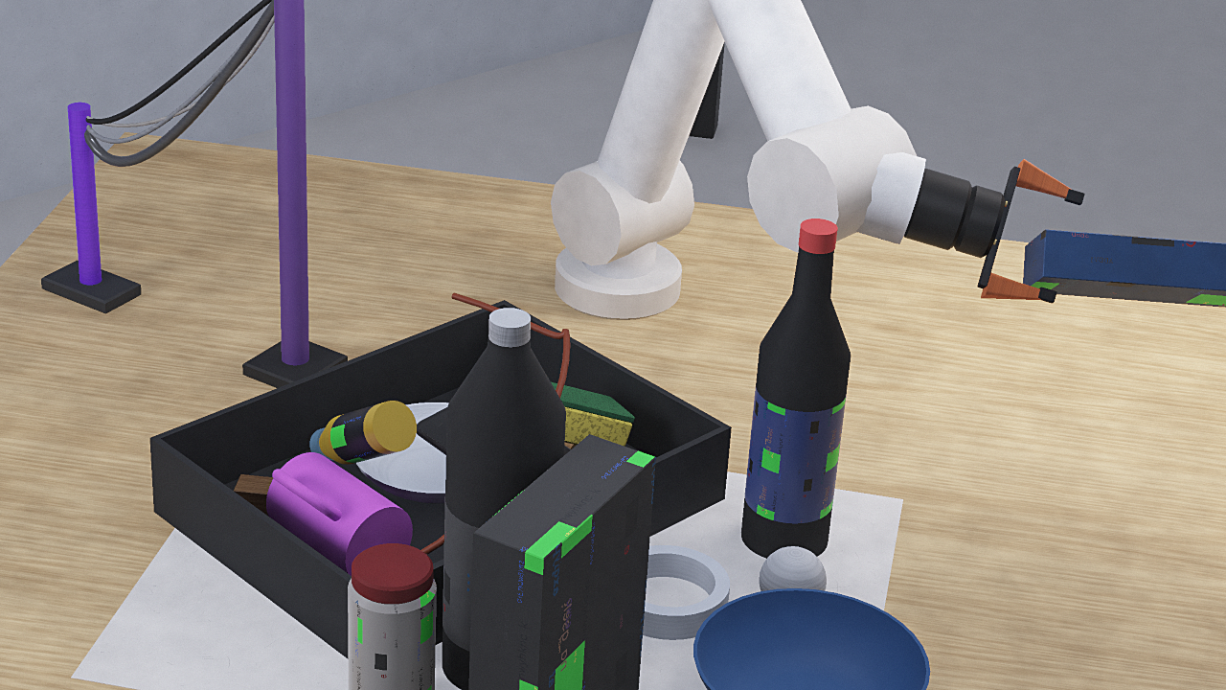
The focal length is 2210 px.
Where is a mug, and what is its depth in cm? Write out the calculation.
Position in the image: (333, 510)
Opposite edges: (313, 547), (360, 481)
Span in the image = √((360 - 313)² + (547 - 481)²) = 81 px
True span ≈ 6.6 cm
Distance from the camera = focal length × true span / span in the image = 2210 × 6.6 / 81 = 180.1 cm
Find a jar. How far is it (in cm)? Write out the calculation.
Position in the image: (392, 619)
Opposite edges: (348, 616), (435, 616)
Span in the image = 435 - 348 = 87 px
True span ≈ 6.2 cm
Distance from the camera = focal length × true span / span in the image = 2210 × 6.2 / 87 = 157.5 cm
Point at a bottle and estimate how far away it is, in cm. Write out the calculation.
Position in the image: (366, 433)
Opposite edges: (356, 410), (369, 458)
Span in the image = √((369 - 356)² + (458 - 410)²) = 50 px
True span ≈ 4.2 cm
Distance from the camera = focal length × true span / span in the image = 2210 × 4.2 / 50 = 185.6 cm
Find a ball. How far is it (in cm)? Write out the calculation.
Position in the image: (792, 570)
Opposite edges: (761, 568), (824, 568)
Span in the image = 824 - 761 = 63 px
True span ≈ 5.1 cm
Distance from the camera = focal length × true span / span in the image = 2210 × 5.1 / 63 = 178.9 cm
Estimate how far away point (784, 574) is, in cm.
179.5
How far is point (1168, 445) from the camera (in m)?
2.10
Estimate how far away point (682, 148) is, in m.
2.19
